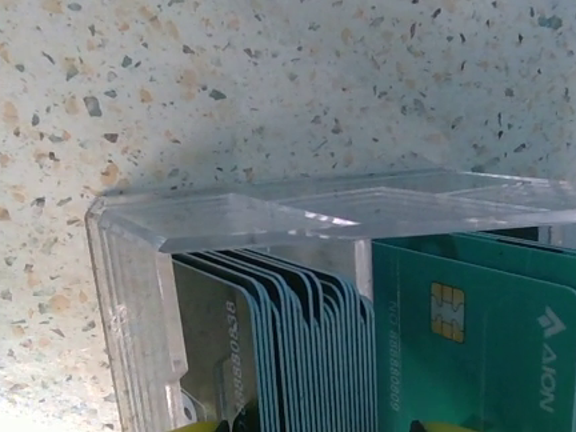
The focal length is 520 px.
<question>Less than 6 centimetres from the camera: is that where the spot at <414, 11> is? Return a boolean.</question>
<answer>False</answer>
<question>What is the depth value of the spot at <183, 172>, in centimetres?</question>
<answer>12.9 centimetres.</answer>
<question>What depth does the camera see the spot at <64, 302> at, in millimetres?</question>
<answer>128 millimetres.</answer>
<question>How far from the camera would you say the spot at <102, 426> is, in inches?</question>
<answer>5.3 inches.</answer>
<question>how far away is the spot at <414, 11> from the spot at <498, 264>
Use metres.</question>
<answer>0.073 metres.</answer>
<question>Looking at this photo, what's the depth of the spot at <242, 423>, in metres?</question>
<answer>0.084 metres.</answer>
